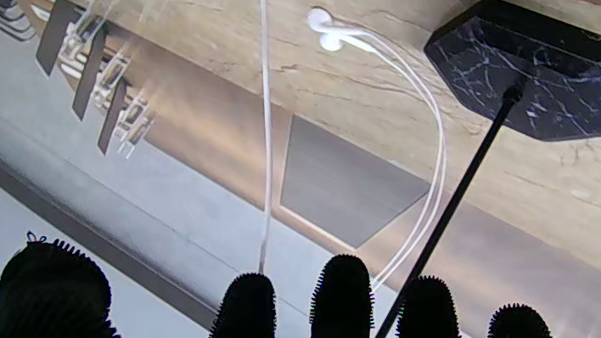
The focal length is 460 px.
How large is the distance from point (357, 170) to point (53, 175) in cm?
45.8

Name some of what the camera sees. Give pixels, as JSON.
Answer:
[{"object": "cable", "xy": [266, 91]}]

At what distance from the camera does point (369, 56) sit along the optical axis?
0.316m

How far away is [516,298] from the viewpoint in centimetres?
53.2

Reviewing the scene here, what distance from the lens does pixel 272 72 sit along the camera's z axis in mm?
485

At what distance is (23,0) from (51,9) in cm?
7.3

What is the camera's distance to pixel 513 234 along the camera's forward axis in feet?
1.788

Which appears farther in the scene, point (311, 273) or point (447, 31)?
point (311, 273)

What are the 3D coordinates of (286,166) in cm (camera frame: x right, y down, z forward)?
(-1.8, -0.3, 63.1)

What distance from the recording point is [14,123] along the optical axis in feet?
2.501

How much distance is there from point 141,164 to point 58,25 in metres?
0.317

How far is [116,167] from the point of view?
2.267 ft

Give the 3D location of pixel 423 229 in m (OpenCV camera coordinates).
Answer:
(0.153, 0.076, 0.568)

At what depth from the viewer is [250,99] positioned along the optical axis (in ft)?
2.190

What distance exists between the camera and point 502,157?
342mm

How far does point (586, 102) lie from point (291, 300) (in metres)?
0.466

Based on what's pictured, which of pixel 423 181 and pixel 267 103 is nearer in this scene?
pixel 423 181
